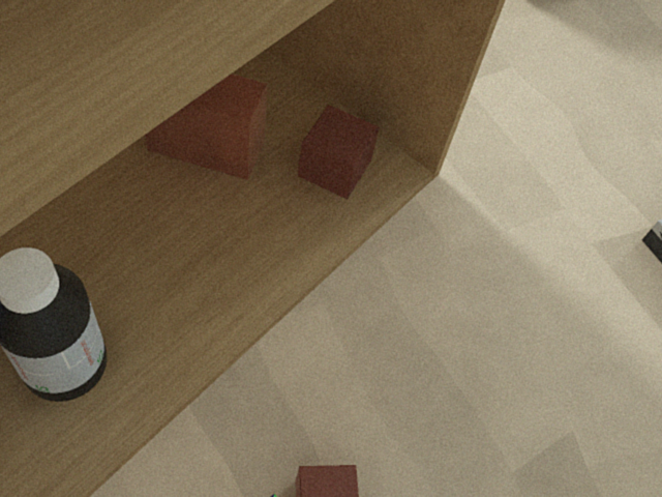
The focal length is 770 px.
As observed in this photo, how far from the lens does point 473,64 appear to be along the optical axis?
0.478 m

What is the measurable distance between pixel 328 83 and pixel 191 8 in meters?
0.330

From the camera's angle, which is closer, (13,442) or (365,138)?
(13,442)

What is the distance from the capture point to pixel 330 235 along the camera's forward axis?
1.754 feet

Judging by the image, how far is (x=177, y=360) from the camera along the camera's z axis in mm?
475

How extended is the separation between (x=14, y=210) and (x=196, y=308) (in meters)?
0.279

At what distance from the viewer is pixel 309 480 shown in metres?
0.423

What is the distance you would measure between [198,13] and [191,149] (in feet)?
0.908

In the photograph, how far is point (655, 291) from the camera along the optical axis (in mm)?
550

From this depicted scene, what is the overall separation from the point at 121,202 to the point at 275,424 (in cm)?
18.8

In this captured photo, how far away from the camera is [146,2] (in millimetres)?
267

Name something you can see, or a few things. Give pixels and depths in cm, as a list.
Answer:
- bottle (46, 325): 38.5 cm
- box (217, 127): 51.0 cm
- cube (337, 151): 52.2 cm

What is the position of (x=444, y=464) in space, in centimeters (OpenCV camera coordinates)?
(6.8, 13.0, 46.9)

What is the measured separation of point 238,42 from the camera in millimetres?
261

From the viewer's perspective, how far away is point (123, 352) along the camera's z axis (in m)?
0.474

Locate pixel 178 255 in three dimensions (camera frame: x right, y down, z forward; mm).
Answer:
(-102, 5, 514)
